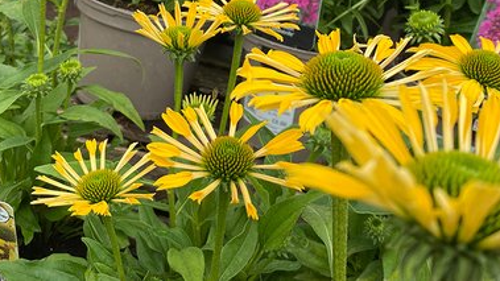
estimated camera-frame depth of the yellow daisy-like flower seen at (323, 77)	0.430m
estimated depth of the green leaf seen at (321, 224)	0.527m
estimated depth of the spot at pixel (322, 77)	0.431m
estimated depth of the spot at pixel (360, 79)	0.428m
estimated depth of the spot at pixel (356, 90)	0.424m
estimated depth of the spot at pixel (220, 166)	0.458m
